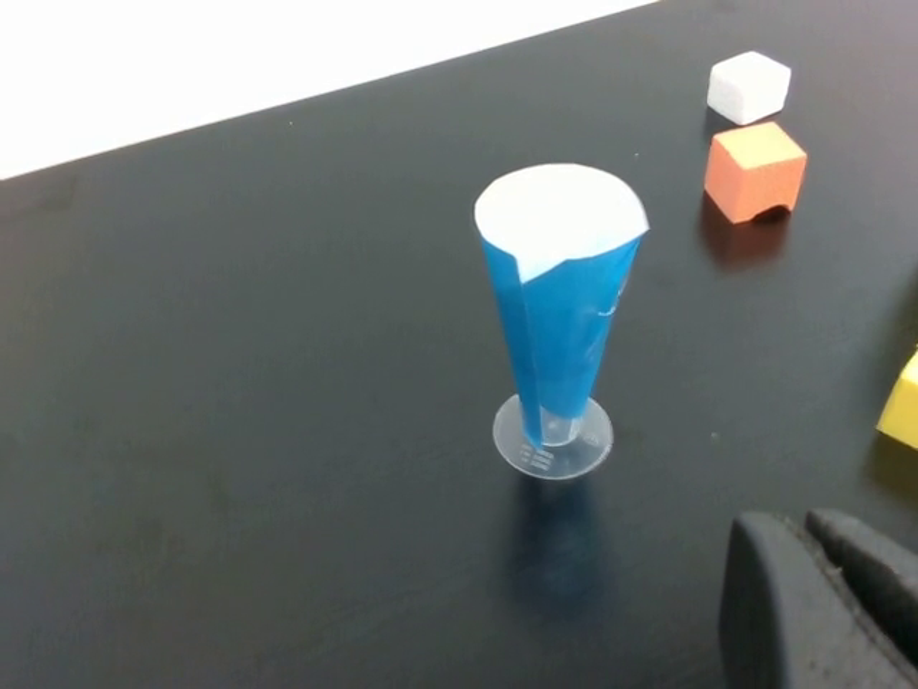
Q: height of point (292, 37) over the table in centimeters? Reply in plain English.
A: Its height is 4.0 cm.
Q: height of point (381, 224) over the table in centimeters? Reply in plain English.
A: It's 0.0 cm up.
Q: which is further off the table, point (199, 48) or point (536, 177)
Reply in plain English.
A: Point (536, 177) is higher.
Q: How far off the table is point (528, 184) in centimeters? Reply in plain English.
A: Its height is 12.5 cm.
